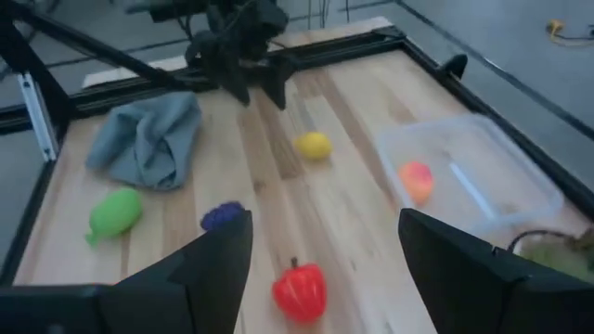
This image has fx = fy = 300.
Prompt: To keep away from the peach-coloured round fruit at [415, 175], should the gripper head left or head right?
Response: left

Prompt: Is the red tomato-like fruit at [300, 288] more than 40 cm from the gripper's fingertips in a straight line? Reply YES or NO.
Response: NO.

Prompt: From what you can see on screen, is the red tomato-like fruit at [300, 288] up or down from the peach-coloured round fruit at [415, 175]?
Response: down

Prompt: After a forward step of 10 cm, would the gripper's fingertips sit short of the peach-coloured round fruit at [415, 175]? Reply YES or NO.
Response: YES.

